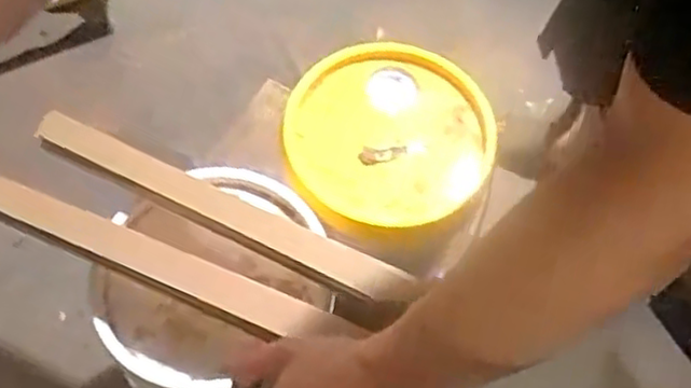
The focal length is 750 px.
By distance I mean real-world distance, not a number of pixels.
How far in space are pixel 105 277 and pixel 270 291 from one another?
202 millimetres

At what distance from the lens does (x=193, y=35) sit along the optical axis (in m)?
1.552

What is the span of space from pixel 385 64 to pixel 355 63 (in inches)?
1.74

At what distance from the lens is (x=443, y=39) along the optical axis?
5.290 ft

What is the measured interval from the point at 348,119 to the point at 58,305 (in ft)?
1.915

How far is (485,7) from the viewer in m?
1.611

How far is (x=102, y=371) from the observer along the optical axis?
4.073 feet

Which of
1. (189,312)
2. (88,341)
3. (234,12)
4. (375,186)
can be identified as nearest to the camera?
(189,312)

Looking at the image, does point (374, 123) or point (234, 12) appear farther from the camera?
point (234, 12)

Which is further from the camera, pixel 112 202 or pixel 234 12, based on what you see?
pixel 234 12

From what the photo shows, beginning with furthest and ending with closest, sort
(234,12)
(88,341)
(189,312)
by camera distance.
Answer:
(234,12)
(88,341)
(189,312)

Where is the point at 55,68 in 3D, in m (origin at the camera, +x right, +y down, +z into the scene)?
(-0.547, -0.237, 1.455)

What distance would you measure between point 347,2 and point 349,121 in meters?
0.599

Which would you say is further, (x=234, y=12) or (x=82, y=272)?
(x=234, y=12)

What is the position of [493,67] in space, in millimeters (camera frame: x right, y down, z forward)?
(316, -271, 1596)

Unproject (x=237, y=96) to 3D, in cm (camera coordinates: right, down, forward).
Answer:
(-21.8, -19.7, 153.7)

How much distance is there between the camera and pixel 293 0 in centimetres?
157.0

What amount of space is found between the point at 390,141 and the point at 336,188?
10.5 centimetres

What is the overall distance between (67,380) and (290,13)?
828 millimetres

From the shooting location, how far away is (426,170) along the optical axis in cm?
103.9

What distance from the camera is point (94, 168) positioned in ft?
3.157

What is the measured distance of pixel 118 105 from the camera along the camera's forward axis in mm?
1498

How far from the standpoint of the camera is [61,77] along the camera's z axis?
146.2cm
